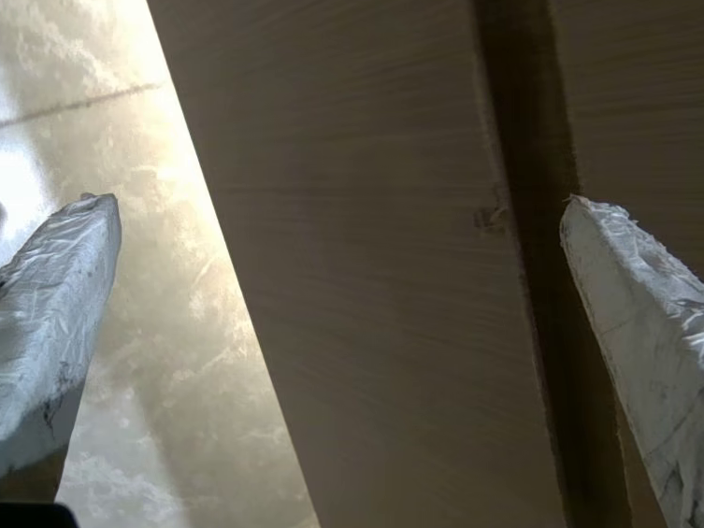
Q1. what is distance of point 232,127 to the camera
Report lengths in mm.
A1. 371 mm.

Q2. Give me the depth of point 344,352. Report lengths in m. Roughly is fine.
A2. 0.37 m.

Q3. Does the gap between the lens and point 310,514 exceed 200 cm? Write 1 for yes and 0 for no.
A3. 0

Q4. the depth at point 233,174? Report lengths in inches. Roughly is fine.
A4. 16 in.

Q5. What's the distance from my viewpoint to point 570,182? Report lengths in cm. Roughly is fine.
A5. 21 cm.

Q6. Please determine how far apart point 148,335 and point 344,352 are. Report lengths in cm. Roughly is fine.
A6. 33 cm.

